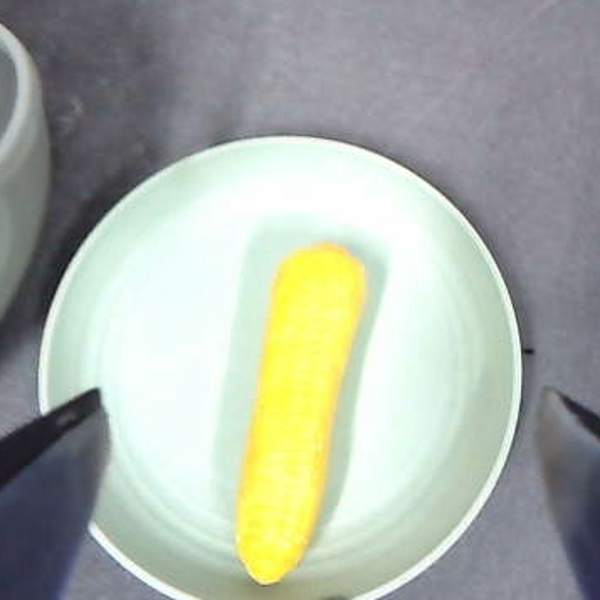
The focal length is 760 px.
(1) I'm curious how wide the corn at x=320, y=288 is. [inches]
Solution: 1.2 in.
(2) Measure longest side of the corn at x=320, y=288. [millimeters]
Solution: 136 mm.
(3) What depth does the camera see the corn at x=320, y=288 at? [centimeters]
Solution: 31.1 cm.
